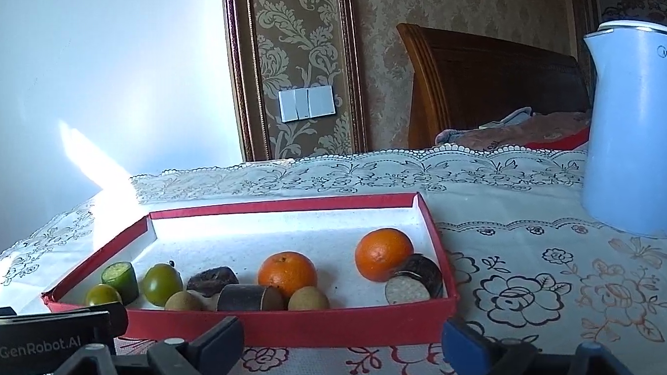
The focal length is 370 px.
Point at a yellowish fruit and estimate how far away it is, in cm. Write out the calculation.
Location: (308, 297)
Opposite edges: (289, 299), (326, 297)
Size in pixels = √((326 - 289)² + (299 - 297)²) = 37 px
Actual size ≈ 2.4 cm
Distance = focal length × actual size / size in pixels = 370 × 2.4 / 37 = 24.0 cm
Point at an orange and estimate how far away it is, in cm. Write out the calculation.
Location: (382, 250)
Opposite edges: (361, 273), (400, 231)
Size in pixels = √((400 - 361)² + (273 - 231)²) = 57 px
Actual size ≈ 4.3 cm
Distance = focal length × actual size / size in pixels = 370 × 4.3 / 57 = 27.9 cm
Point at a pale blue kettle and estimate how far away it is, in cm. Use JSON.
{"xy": [645, 161], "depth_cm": 28.1}
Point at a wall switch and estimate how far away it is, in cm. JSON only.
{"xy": [321, 96], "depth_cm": 102.8}
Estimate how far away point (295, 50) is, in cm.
94.5
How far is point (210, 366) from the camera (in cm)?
9.7
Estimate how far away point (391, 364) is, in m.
0.203
